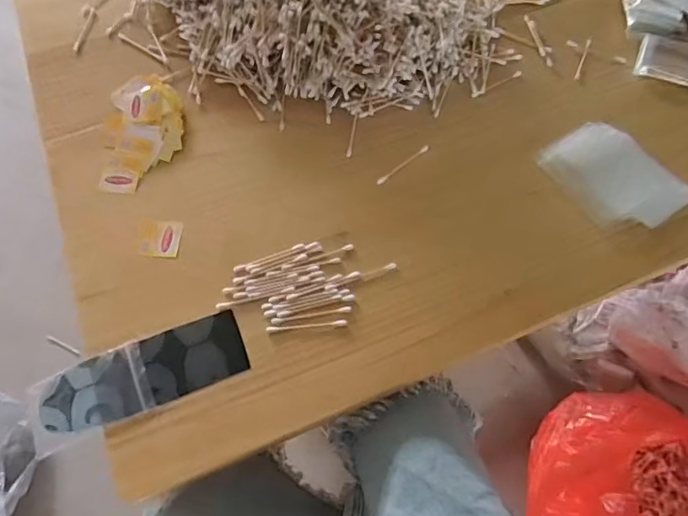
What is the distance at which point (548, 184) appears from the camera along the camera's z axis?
546mm

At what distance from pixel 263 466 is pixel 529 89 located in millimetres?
510

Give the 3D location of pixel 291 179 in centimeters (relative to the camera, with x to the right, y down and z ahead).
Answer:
(-5.6, -8.3, 54.9)

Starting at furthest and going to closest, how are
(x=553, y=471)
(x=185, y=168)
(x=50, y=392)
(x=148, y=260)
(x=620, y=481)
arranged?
(x=553, y=471)
(x=620, y=481)
(x=185, y=168)
(x=148, y=260)
(x=50, y=392)

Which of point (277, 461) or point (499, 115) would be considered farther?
point (499, 115)

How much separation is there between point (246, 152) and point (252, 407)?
0.272 m

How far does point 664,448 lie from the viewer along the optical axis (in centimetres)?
84.7

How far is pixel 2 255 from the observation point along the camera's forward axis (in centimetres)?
113.5

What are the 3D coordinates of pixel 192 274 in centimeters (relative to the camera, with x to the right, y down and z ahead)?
(-14.5, 1.6, 49.8)

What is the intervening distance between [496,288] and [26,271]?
1.059 m

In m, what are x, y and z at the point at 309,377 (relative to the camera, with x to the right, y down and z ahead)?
(-0.030, 0.104, 0.452)

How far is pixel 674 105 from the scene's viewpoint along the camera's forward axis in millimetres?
612

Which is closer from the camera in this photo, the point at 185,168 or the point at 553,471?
the point at 185,168

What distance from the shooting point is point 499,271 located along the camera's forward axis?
500 mm

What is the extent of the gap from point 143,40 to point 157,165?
0.645 feet

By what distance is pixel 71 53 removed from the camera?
622 millimetres

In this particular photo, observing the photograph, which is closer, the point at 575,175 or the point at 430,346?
the point at 430,346

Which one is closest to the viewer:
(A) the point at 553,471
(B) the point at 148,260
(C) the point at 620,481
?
(B) the point at 148,260

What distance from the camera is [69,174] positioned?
540mm

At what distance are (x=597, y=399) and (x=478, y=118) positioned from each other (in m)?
0.619

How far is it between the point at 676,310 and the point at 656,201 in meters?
0.495

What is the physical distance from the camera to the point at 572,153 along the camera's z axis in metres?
0.557

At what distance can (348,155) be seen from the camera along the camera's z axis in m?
0.560
